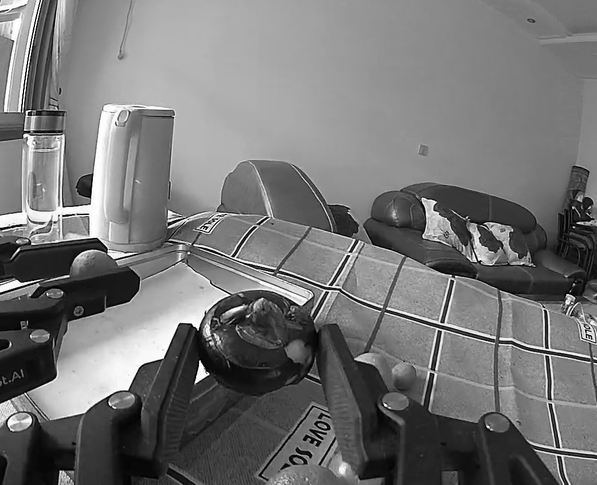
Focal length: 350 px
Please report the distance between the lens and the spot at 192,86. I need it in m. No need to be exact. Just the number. 2.3
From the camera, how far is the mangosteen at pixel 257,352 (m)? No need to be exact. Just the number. 0.1
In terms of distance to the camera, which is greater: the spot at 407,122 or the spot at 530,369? spot at 407,122
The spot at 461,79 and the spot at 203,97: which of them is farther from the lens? spot at 461,79
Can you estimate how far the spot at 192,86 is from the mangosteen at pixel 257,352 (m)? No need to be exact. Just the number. 2.6
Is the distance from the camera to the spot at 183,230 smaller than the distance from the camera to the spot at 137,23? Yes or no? Yes
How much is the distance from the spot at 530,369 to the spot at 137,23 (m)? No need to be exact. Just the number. 2.8
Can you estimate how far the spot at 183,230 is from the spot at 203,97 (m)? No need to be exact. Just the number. 2.1
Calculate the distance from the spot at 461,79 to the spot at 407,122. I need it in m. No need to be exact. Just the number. 0.8
